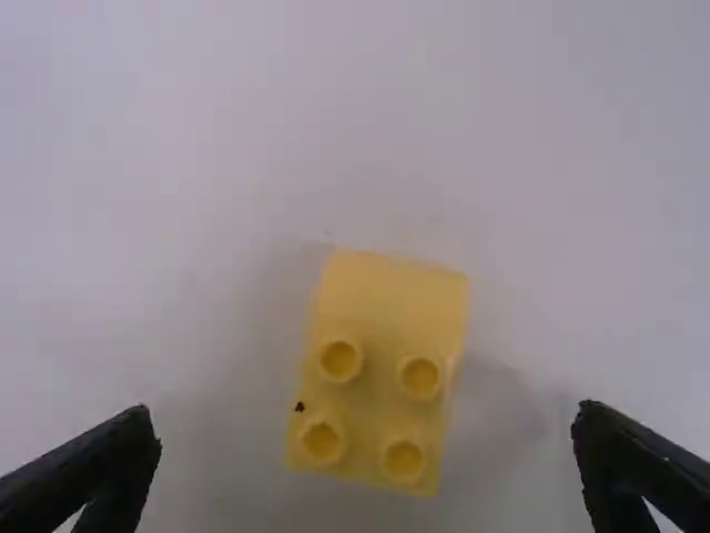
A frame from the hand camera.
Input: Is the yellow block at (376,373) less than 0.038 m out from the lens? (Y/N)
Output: N
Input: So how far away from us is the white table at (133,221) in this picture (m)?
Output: 0.114
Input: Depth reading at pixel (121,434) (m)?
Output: 0.082
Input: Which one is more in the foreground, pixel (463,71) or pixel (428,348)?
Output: pixel (428,348)
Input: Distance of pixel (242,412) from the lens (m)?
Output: 0.109
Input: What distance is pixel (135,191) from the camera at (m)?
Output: 0.114
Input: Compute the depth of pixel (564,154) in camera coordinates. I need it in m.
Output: 0.113
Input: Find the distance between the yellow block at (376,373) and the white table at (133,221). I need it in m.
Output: 0.076
